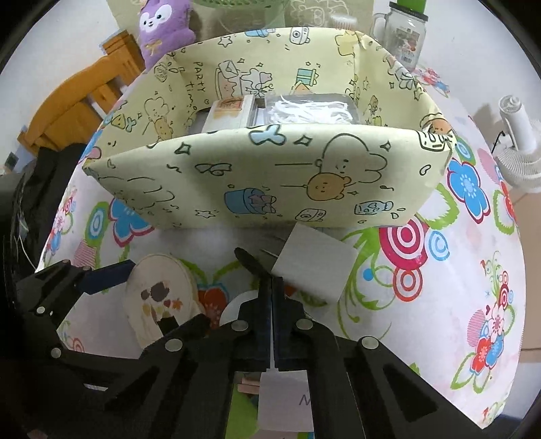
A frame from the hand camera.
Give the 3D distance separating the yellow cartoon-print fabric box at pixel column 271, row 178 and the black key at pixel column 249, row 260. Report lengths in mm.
roughly 75 mm
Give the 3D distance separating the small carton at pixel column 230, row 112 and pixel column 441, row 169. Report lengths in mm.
roughly 173 mm
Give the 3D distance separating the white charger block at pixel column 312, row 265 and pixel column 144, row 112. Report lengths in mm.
roughly 163 mm
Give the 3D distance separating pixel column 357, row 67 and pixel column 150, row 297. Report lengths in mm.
roughly 272 mm
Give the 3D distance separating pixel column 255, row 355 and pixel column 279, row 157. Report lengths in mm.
roughly 72 mm
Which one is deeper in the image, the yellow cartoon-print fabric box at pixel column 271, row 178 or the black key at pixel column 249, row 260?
The black key is the farther one.
